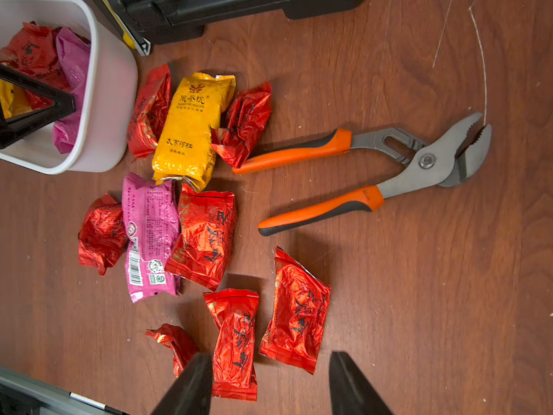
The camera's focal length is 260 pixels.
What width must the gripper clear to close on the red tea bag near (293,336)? I'd put it at 4.6 cm.
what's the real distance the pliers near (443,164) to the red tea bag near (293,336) Roughly 17.6 cm in a straight line.
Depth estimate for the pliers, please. Approximately 18.9 cm.
